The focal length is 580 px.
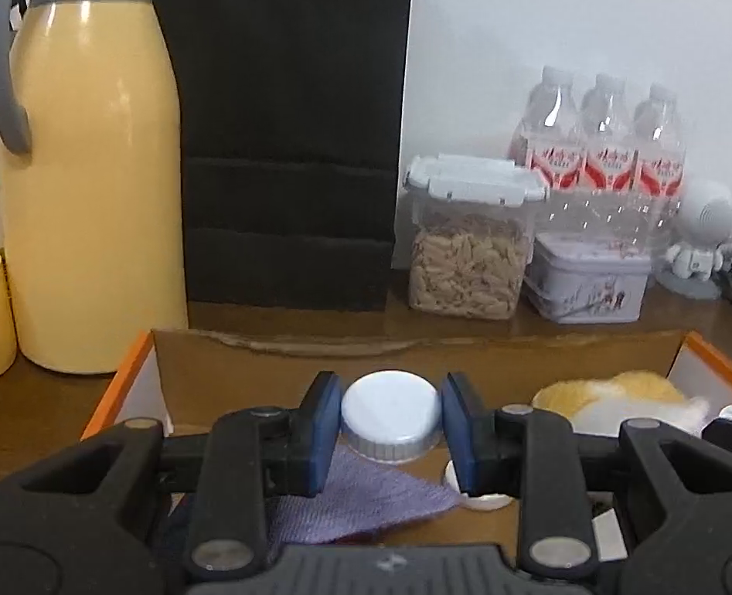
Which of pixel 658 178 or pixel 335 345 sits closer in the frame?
pixel 335 345

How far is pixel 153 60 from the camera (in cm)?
34.0

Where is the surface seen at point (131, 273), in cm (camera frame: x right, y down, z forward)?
(-15.7, -1.4, 36.6)

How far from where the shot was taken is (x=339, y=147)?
459 mm

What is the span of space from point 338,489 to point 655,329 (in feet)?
1.206

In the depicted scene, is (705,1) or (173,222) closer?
(173,222)

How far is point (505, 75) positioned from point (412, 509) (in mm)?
452

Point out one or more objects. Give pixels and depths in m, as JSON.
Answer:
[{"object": "open orange cardboard box", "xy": [124, 385], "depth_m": 0.246}, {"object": "purple cloth", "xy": [367, 490], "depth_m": 0.273}, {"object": "black paper bag", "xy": [290, 115], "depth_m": 0.451}, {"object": "tin", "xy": [591, 285], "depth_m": 0.491}, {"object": "yellow thermos jug", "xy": [89, 192], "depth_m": 0.330}, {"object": "cereal container", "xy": [471, 246], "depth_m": 0.474}]

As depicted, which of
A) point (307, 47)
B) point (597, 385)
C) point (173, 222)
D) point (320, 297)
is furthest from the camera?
point (320, 297)

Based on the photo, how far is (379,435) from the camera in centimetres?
13.3

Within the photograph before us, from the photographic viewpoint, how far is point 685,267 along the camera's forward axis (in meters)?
0.588

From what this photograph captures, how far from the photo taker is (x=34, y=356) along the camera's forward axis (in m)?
0.364

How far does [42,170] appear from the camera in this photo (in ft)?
1.022

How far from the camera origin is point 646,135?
0.549m

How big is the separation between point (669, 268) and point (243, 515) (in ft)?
2.121

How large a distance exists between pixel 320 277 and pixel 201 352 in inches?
8.09

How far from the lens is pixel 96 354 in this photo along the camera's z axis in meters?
0.365

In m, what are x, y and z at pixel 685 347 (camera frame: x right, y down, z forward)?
(0.200, 0.035, 0.324)
